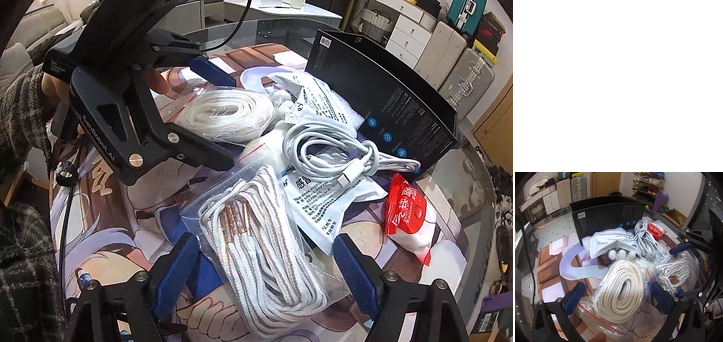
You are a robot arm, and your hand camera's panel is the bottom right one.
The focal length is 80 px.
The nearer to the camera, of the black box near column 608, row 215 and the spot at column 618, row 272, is the spot at column 618, row 272.
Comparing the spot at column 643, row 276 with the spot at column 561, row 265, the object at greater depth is the spot at column 561, row 265.
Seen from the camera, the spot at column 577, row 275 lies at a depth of 12.1 centimetres.
